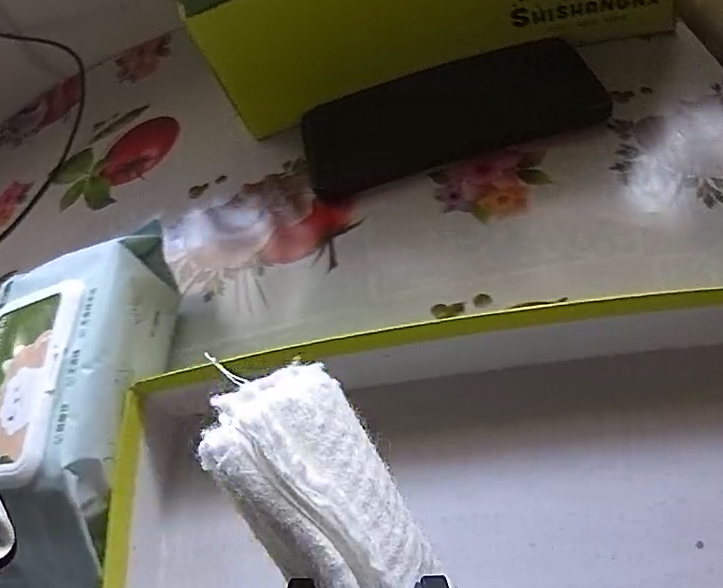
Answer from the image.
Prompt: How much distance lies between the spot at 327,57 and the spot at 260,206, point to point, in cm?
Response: roughly 9 cm

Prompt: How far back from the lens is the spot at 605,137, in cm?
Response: Depth: 29 cm.

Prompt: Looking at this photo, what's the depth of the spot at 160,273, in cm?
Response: The depth is 29 cm.

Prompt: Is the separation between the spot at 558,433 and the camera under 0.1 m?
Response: no

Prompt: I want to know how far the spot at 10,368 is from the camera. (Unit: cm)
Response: Maybe 23 cm.

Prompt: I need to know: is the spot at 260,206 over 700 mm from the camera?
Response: no

